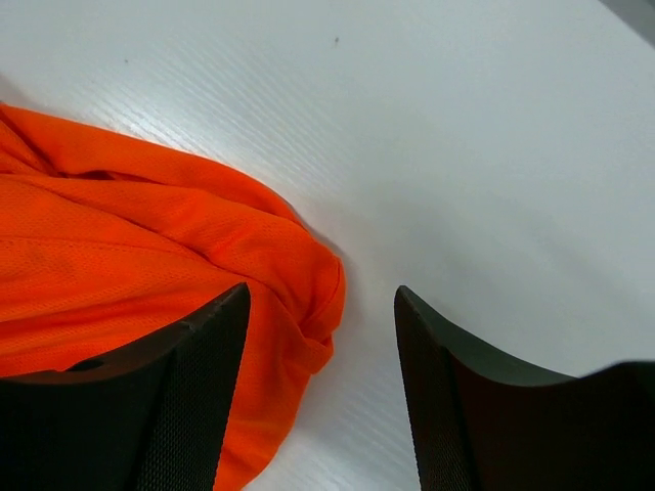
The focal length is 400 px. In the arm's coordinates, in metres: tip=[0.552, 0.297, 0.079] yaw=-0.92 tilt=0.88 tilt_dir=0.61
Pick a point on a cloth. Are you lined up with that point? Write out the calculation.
Cloth: pixel (126, 232)
Spot straight below the gripper: (320, 283)
Error right in the image ≈ -0.087 m
Error up in the image ≈ 0.024 m
Image right, in the arm's axes = (cos(yaw), sin(yaw)) = (cos(-0.92), sin(-0.92)) = (0.606, -0.796)
Image up, in the arm's axes = (-sin(yaw), cos(yaw)) = (0.796, 0.606)
Move = error right × image right + error up × image up = -0.087 × (0.606, -0.796) + 0.024 × (0.796, 0.606) = (-0.034, 0.084) m
New position = tip + move = (0.552, 0.297) + (-0.034, 0.084) = (0.518, 0.381) m
Length of the move = √((-0.034)² + 0.084²) = 0.091 m
Lined up (within 0.02 m)? 0.091 ≥ 0.02, so no
